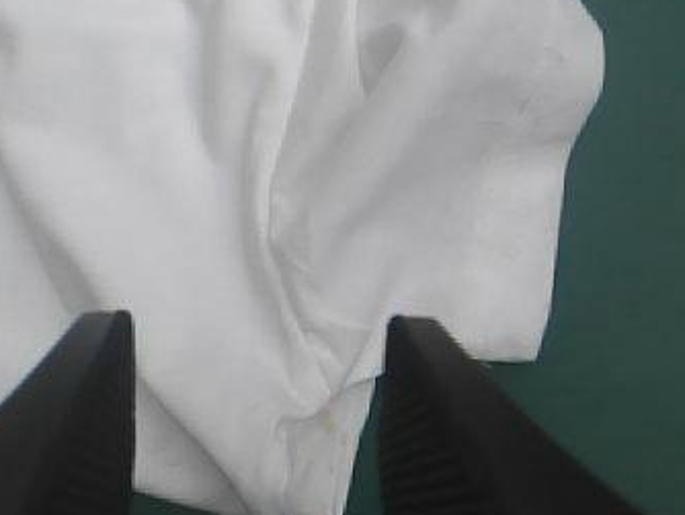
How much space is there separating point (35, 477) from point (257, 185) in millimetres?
205

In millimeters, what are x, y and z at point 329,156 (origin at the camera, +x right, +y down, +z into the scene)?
(-4, -28, 285)

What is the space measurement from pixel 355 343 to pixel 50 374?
191 millimetres

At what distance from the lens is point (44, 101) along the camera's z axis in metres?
0.29

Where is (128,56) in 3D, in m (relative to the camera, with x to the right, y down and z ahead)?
(-0.063, -0.059, 0.291)

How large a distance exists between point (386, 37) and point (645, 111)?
0.07 m

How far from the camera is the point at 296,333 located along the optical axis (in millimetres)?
286

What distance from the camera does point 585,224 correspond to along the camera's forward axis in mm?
291

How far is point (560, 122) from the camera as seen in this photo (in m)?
0.29

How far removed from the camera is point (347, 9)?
0.28 meters

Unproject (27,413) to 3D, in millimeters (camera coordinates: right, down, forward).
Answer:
(-29, 14, 93)

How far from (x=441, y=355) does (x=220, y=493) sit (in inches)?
7.75

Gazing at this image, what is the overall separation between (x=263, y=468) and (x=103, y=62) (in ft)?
0.41

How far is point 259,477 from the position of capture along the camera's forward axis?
0.919 feet

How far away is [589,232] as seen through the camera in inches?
11.48

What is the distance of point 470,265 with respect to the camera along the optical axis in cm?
29.2

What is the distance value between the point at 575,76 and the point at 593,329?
7.0cm

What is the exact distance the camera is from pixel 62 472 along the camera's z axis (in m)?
0.09
